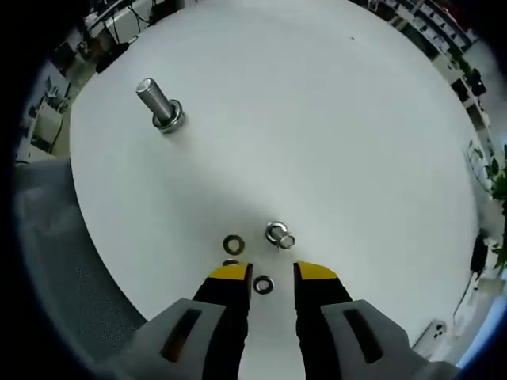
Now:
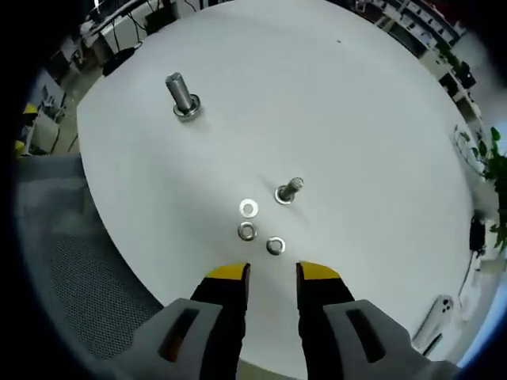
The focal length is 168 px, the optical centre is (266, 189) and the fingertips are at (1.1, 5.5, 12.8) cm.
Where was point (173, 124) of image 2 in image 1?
[154, 135]
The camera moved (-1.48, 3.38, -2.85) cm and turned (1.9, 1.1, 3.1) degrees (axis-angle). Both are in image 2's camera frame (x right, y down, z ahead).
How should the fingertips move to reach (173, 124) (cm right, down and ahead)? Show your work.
Same point in image 1: (154, 135)
Lens distortion: too large to triangulate
Estimated depth ~ 18.6 cm
Right of the camera ~ -12.3 cm
Down from the camera ~ -8.6 cm
From the fingertips = (right, down, depth) - fingertips = (-12.3, -8.6, 18.6) - (1.1, 5.5, 12.8) = (-13.4, -14.1, 5.8) cm
Would closing now pinch that exact spot? no
